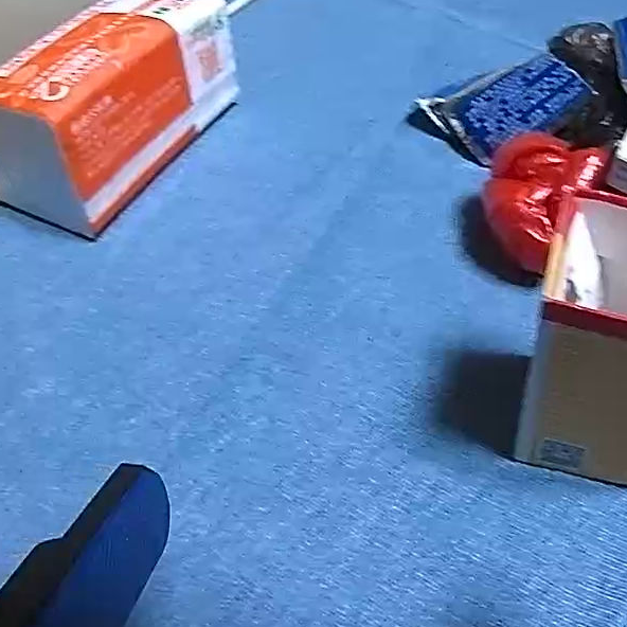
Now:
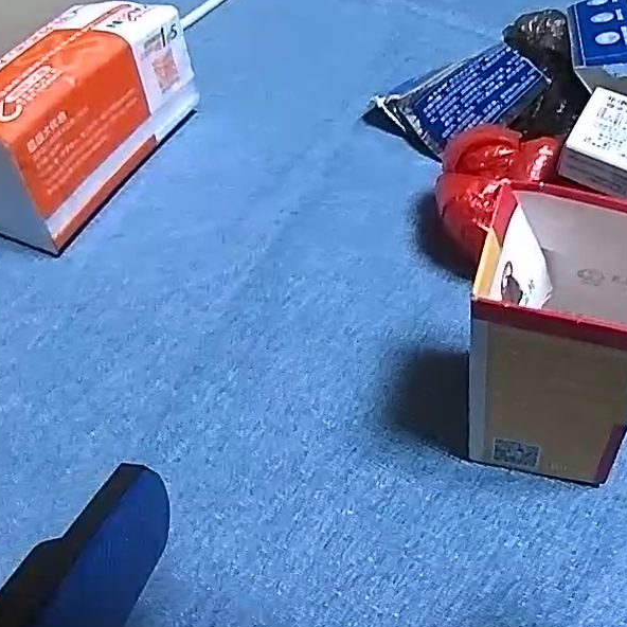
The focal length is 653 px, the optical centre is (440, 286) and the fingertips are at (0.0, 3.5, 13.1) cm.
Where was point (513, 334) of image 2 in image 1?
[581, 337]
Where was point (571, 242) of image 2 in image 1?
[626, 250]
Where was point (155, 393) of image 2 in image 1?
[197, 382]
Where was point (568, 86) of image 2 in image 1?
[614, 99]
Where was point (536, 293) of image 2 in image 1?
[591, 299]
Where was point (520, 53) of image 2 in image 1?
[566, 64]
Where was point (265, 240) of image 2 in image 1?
[309, 236]
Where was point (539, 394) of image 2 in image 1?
[595, 397]
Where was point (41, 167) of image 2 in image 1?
[84, 150]
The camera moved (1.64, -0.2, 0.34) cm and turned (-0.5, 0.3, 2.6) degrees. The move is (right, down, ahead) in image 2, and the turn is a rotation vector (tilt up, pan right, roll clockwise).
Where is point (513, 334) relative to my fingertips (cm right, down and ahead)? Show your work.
In image 1: (581, 337)
Lens distortion: small
Without the rotation = (581, 337) rotated by (0.5, -0.3, -2.6) degrees = (579, 325)
Parallax in x = 579 − 513 = 66 px
Pixels from centre = 579 − 440 = 139 px
Depth = (focal length × move right − pixels from centre × move ahead) / parallax = (653 × 1.64 − 139 × 0.34) / 66 = (1070.92 − 47.26) / 66 = 1023.66 / 66 = 15.5 cm
Right of the camera = (x − centre x) × depth / focal length = (513 − 440) × 15.5 / 653 = 1.7 cm
Down from the camera = (y − centre y) × depth / focal length = (334 − 286) × 15.5 / 653 = 1.1 cm
From the fingertips = (right, down, depth) − fingertips = (1.7, 1.1, 15.5) − (0.0, 3.5, 13.1) = (1.7, -2.4, 2.4) cm
Between the fingers? no
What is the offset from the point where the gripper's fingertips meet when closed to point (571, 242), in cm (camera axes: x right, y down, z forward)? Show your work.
In image 1: (626, 250)
Lens distortion: too large to triangulate
Estimated depth ≈ 18.8 cm
Right of the camera = (x − centre x) × depth / focal length = (571 − 440) × 18.8 / 653 = 3.8 cm
Down from the camera = (y − centre y) × depth / focal length = (242 − 286) × 18.8 / 653 = -1.3 cm
From the fingertips = (right, down, depth) − fingertips = (3.8, -1.3, 18.8) − (0.0, 3.5, 13.1) = (3.8, -4.8, 5.7) cm
Between the fingers? no
